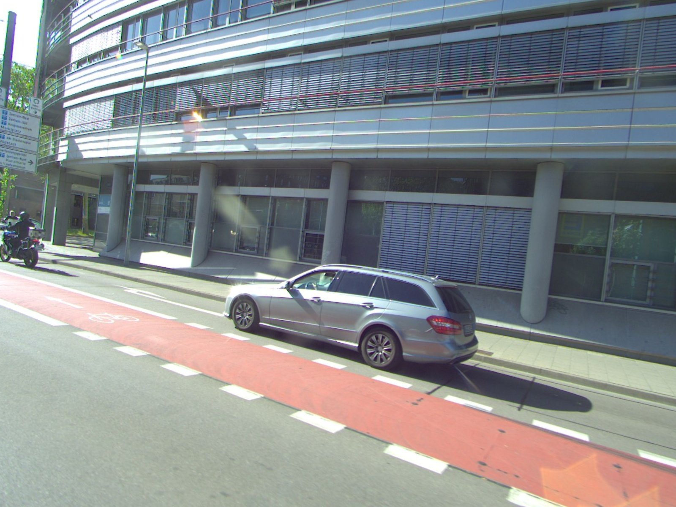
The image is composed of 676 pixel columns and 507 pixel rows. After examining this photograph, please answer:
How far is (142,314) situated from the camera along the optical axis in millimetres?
8242

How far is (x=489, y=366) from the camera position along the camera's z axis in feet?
25.8

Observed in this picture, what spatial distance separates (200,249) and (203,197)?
76.7 inches

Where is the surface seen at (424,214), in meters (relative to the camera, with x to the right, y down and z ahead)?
(2.59, -1.12, 12.56)

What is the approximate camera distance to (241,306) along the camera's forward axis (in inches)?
313

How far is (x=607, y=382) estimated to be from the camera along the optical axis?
7.24 m

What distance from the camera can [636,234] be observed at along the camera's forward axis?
10.6 metres

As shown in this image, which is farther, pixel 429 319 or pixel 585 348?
pixel 585 348

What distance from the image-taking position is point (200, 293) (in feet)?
39.9

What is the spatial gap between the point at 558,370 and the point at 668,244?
209 inches

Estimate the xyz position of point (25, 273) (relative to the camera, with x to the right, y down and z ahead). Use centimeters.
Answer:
(-927, 57, 1216)

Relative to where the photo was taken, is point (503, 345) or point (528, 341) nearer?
point (503, 345)

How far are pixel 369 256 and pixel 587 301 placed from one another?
6.09 meters

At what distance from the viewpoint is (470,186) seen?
12.2 m

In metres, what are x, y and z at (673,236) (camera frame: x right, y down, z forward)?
(8.12, -0.39, 10.28)

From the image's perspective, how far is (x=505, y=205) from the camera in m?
11.5

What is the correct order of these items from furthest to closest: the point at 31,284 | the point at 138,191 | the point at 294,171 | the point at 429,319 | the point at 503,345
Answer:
1. the point at 138,191
2. the point at 294,171
3. the point at 31,284
4. the point at 503,345
5. the point at 429,319

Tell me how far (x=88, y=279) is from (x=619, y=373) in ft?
45.4

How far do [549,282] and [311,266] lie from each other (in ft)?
23.6

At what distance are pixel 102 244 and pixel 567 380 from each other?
23667 millimetres

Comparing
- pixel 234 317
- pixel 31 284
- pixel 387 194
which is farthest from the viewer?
pixel 387 194

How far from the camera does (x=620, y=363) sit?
883cm

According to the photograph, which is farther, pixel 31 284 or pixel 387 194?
pixel 387 194
